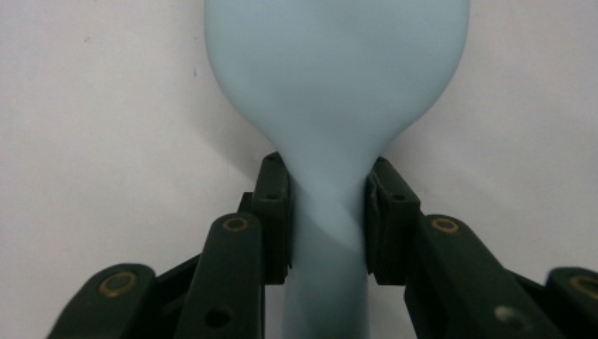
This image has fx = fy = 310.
1. Looking at this photo, what's the depth of the point at (459, 182)? (in inches)
roughly 4.4 inches
2. By what amount is the point at (198, 157) deeper than the brush located at (336, 85)? (in inches)
roughly 1.5 inches
3. How much further from the lens than the point at (349, 55) is the point at (66, 103)? (in inches)
roughly 1.7 inches
4. How far is the point at (340, 222) from me, looking through this camera? (in inches)
roughly 3.4 inches
5. Estimate the true distance between the point at (198, 157) and the brush located at (336, 85). (in inches)
roughly 2.5 inches
6. delta depth the point at (96, 17) vs the point at (422, 305)? (in inches)
roughly 2.0 inches
7. The point at (459, 182) to the point at (340, 222), how far? (in inches)
roughly 2.2 inches
8. Using depth, how far is the point at (96, 17) from the point at (422, 305)? (in inches)
roughly 5.8 inches
